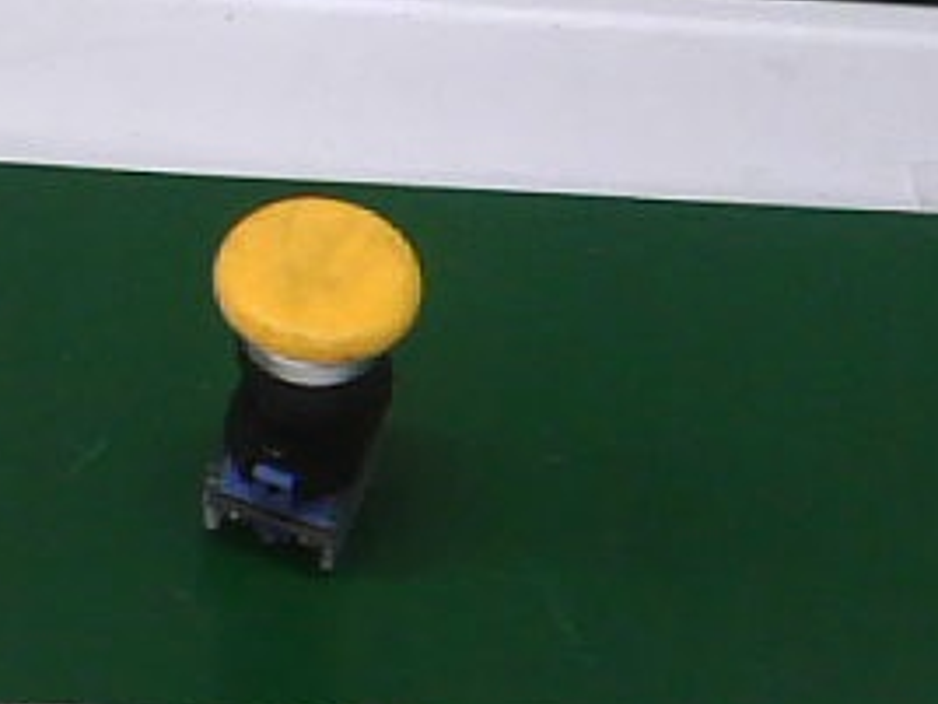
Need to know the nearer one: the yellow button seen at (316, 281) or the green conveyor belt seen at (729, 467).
yellow button
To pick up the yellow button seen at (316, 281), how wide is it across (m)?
0.038
